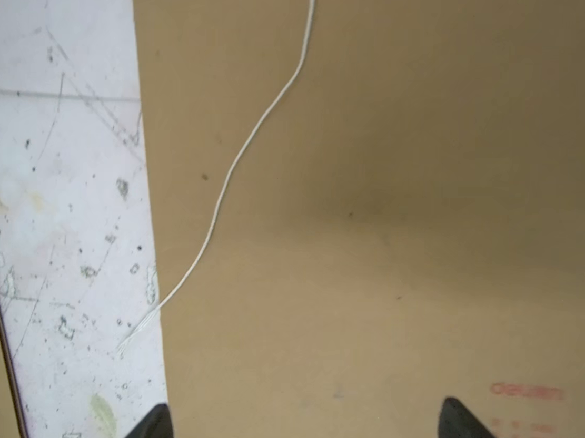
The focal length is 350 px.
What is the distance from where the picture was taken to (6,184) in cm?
21.1

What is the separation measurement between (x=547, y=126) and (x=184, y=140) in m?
0.154

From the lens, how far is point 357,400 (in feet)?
0.527

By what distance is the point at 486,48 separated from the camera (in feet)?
0.442

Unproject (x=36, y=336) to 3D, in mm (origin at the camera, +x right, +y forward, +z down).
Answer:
(-152, 215, 66)

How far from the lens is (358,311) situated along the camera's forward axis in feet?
0.515

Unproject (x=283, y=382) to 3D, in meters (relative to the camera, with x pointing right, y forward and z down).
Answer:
(-0.004, 0.170, 0.073)

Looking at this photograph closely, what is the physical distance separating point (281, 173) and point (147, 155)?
2.76 inches

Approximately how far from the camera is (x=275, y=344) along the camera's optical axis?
0.170 m

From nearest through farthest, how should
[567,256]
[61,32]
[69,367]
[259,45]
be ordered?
[567,256] → [259,45] → [61,32] → [69,367]

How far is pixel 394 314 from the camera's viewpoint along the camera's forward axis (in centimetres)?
15.3

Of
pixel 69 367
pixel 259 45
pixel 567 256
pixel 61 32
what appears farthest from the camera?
pixel 69 367

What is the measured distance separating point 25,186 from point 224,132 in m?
0.129

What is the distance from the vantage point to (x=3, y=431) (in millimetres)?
226

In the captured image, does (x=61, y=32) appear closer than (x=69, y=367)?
Yes

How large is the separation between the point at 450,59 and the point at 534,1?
0.109 feet

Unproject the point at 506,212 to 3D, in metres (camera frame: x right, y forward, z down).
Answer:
(0.085, 0.137, -0.002)

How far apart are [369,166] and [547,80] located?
0.234 feet

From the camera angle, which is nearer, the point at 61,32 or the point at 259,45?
the point at 259,45

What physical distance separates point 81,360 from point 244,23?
19.3 centimetres

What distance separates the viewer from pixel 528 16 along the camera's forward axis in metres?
0.130

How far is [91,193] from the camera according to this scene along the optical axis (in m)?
0.194

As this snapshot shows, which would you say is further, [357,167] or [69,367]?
[69,367]
